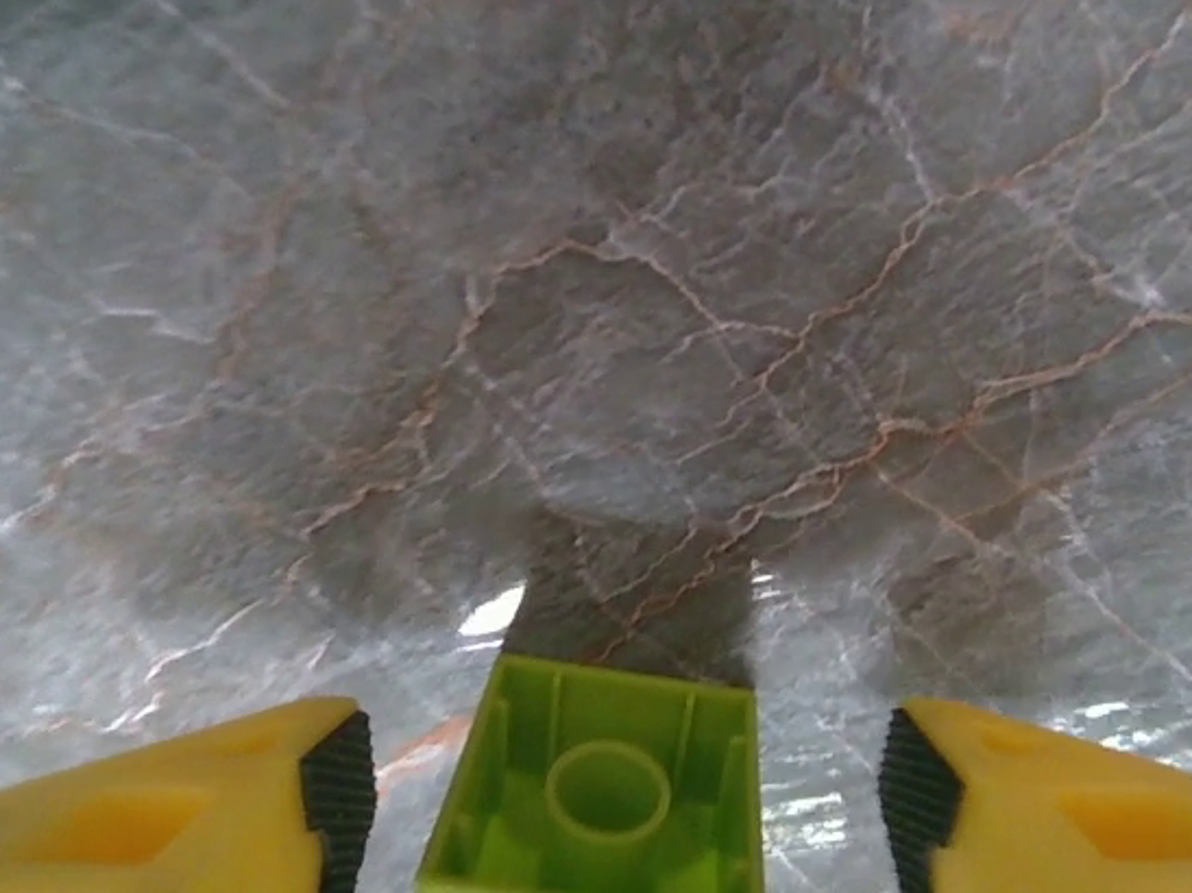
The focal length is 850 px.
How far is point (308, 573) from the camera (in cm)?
10.2
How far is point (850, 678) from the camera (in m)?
0.10
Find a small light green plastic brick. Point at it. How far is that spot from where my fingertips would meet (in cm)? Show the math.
Where the fingertips would meet: pixel (626, 735), depth ≈ 9.3 cm
Small light green plastic brick: pixel (602, 804), depth ≈ 9.6 cm
Forward = object depth − fingertip depth = 9.6 − 9.3 = 0.3 cm
Right of the fingertips ≈ -0.3 cm
Down from the fingertips ≈ 0.9 cm
Total distance = √(forward² + right² + down²) = √(0.3² + (-0.3)² + 0.9²) = 1.0 cm
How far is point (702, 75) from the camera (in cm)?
7.5
